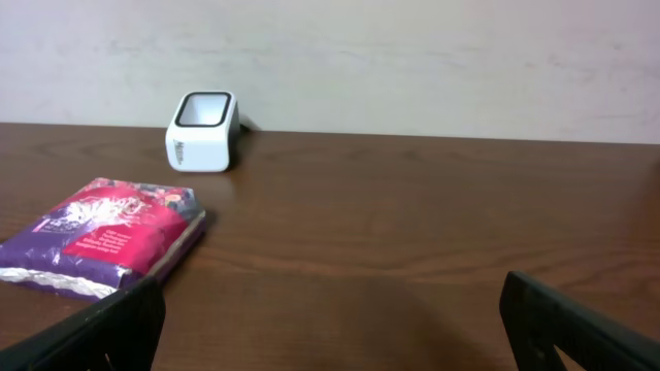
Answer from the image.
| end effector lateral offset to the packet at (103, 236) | 18.5 centimeters to the left |
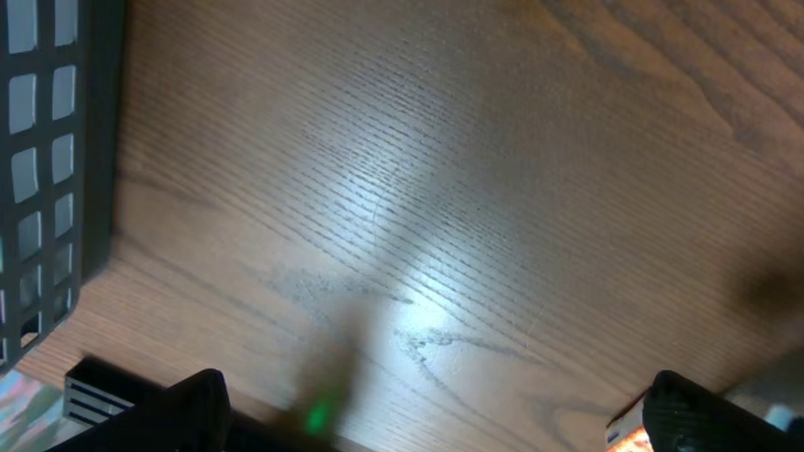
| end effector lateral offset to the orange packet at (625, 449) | 14.2 centimeters to the right |
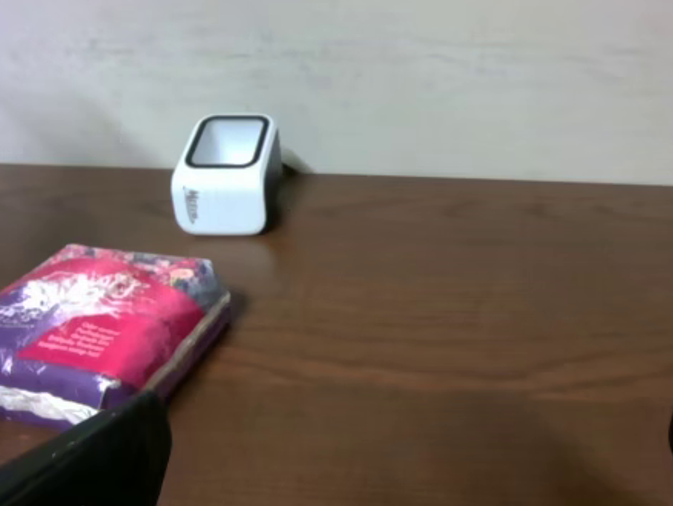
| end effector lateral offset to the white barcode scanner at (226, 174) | 17.2 centimeters to the left |
